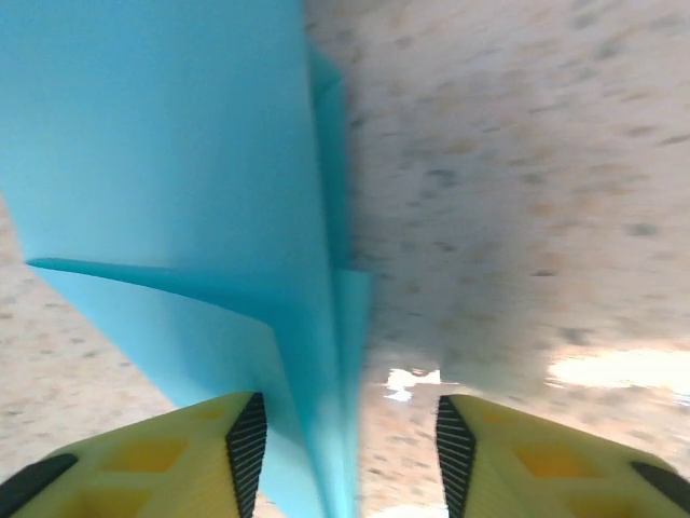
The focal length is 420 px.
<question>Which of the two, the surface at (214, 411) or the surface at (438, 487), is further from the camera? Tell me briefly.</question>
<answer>Probably the surface at (438, 487).</answer>
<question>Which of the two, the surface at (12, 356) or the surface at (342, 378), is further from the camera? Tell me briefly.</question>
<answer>Probably the surface at (12, 356).</answer>
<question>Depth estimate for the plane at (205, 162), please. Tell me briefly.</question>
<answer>About 10.0 centimeters from the camera.</answer>
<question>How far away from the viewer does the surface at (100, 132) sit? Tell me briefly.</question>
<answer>It's roughly 10.6 centimeters from the lens.</answer>
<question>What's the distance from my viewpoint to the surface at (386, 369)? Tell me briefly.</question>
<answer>Close to 10.6 centimeters.</answer>
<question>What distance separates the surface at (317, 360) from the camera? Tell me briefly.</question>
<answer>10.7 centimeters or so.</answer>
